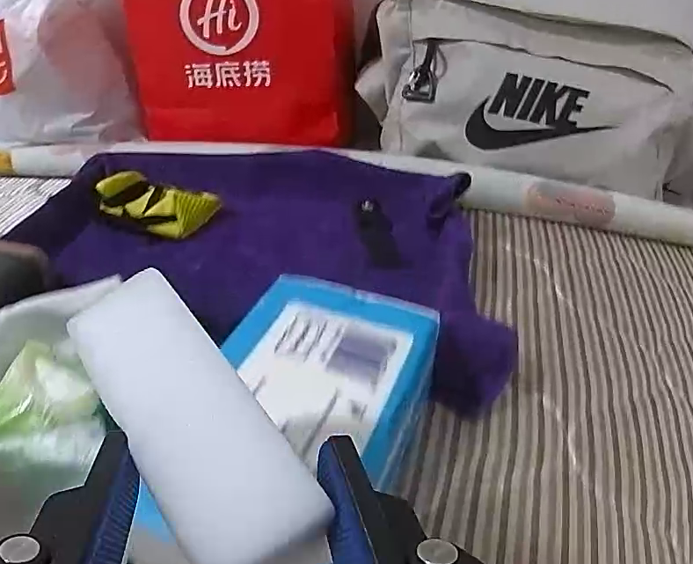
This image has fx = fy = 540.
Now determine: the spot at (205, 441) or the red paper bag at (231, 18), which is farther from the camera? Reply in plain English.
Between the spot at (205, 441) and the red paper bag at (231, 18), the more distant from the lens is the red paper bag at (231, 18).
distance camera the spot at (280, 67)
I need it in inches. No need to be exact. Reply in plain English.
From the viewpoint of this photo, the spot at (280, 67) is 20 inches away.
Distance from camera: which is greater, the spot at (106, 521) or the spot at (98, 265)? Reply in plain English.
Comparing the spot at (106, 521) with the spot at (98, 265), the object at greater depth is the spot at (98, 265).
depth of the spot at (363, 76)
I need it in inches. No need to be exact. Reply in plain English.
The estimated depth of the spot at (363, 76) from the camera is 21 inches.
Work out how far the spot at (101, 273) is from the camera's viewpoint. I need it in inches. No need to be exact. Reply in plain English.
From the lens, the spot at (101, 273) is about 15 inches away.
